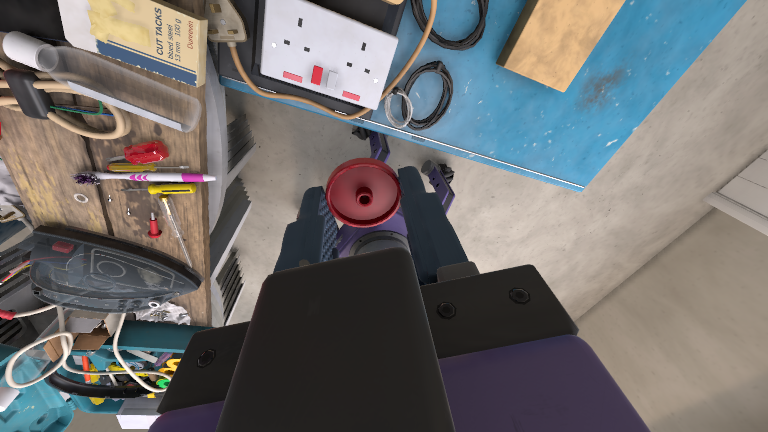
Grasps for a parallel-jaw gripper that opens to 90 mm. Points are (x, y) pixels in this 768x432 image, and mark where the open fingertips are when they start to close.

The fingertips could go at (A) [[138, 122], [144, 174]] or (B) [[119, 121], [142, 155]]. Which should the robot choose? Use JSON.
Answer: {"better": "A", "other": "finger_hits_object"}

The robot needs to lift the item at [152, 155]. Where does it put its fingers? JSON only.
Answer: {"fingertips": [[137, 133], [160, 165]]}

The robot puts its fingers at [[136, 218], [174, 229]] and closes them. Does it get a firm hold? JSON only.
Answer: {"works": false, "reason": "blocked"}

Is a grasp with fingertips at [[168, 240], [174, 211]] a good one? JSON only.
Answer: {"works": false, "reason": "misses"}

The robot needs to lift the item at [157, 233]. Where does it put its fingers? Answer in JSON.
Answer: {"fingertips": [[143, 218], [168, 228]]}

